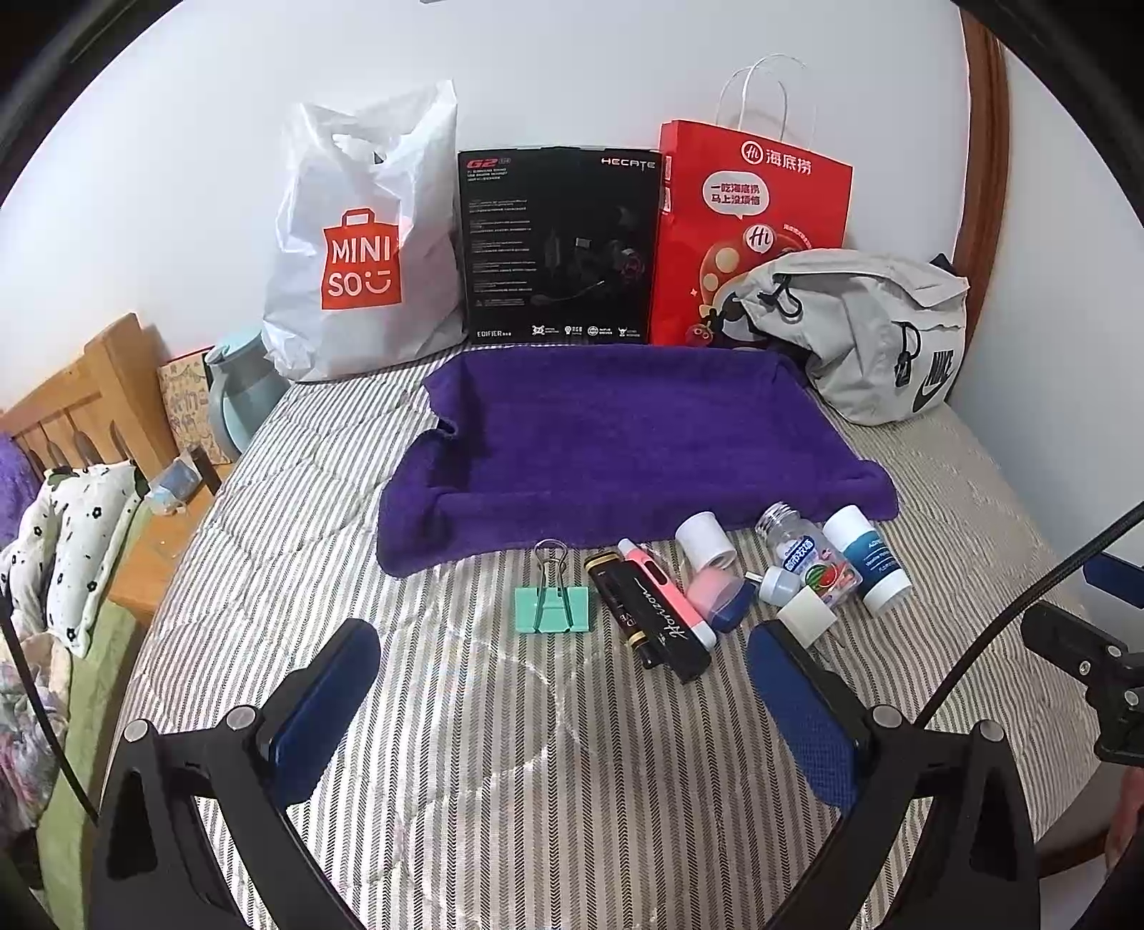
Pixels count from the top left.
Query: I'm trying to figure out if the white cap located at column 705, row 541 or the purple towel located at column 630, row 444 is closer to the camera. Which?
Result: The white cap
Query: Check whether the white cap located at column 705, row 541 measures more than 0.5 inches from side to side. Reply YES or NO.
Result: YES
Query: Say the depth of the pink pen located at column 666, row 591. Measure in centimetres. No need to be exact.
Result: 24 centimetres
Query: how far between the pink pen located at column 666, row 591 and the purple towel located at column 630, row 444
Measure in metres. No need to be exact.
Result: 0.15 metres
